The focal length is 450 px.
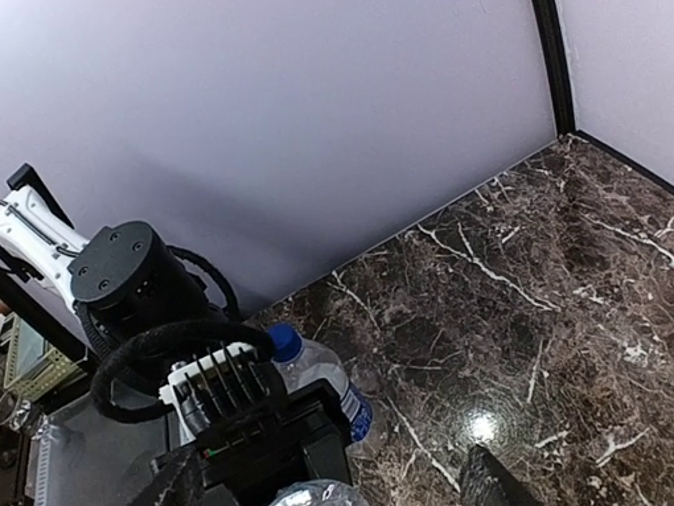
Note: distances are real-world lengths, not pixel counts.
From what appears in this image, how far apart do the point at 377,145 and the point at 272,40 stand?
0.235 m

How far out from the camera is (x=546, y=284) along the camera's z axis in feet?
1.848

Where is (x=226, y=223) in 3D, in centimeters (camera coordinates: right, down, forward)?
(-17.0, -4.5, 68.6)

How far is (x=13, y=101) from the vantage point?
1.566 feet

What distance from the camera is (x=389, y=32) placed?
603 millimetres

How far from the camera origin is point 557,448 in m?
0.417

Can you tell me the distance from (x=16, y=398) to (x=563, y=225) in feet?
3.478

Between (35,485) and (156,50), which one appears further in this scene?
(35,485)

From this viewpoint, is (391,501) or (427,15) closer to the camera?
(391,501)

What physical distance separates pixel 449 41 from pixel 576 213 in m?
0.328

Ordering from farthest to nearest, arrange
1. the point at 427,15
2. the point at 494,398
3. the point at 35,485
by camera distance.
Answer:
the point at 35,485 → the point at 427,15 → the point at 494,398

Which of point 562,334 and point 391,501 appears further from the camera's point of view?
point 562,334

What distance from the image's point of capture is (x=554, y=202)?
654 millimetres

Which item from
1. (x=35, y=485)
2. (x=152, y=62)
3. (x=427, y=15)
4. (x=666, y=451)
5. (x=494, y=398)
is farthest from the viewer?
(x=35, y=485)

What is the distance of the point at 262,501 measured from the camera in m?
0.193

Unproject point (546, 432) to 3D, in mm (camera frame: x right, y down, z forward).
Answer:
(229, 197, 434)

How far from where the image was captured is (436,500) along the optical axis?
433 mm

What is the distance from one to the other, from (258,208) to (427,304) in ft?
0.960

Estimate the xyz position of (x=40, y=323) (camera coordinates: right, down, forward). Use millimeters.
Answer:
(-509, 123, 659)

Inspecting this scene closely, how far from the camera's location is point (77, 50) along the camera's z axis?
477 mm

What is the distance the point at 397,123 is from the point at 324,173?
0.456 feet

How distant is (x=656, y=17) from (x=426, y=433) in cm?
61.7

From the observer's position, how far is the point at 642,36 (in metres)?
0.489
